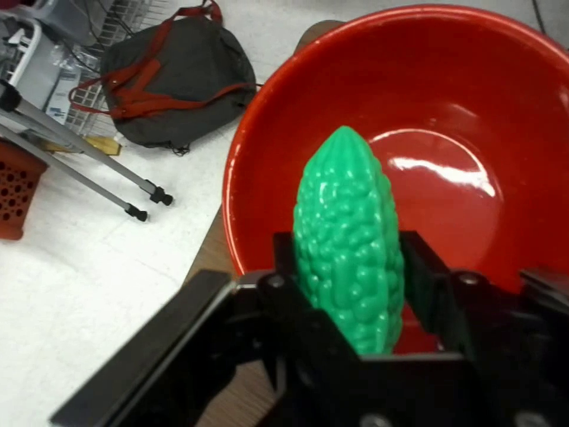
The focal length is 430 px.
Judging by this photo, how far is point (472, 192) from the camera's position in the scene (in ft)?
0.75

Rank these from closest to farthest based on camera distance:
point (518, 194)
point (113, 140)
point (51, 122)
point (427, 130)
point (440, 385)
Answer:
point (440, 385) < point (518, 194) < point (427, 130) < point (51, 122) < point (113, 140)

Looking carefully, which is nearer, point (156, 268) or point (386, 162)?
point (386, 162)

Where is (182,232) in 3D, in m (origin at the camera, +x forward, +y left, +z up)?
(1.089, 0.256, -0.047)

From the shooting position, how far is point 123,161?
1.20m

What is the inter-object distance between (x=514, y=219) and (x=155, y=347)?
18.2 centimetres

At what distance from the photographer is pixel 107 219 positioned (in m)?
1.17

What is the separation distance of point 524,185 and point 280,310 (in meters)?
0.15

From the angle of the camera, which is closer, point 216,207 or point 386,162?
point 386,162

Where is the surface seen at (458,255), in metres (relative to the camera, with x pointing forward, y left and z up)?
(0.223, -0.088, -0.021)

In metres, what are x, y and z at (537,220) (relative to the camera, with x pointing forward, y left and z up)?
(0.198, -0.114, -0.003)

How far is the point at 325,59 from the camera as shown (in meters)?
0.22

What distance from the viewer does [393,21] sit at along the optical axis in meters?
0.21

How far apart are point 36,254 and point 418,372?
1.35 metres

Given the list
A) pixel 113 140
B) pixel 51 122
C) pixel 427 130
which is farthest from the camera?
pixel 113 140

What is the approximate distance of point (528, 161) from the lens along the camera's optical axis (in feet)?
0.67

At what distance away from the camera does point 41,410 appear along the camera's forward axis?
1.10 meters

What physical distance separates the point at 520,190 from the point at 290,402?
0.17 m

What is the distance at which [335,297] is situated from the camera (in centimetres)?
15.4

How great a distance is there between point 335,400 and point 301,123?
187 mm

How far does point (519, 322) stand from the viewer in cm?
10.1

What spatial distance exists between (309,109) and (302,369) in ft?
0.58

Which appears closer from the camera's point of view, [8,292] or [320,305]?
[320,305]
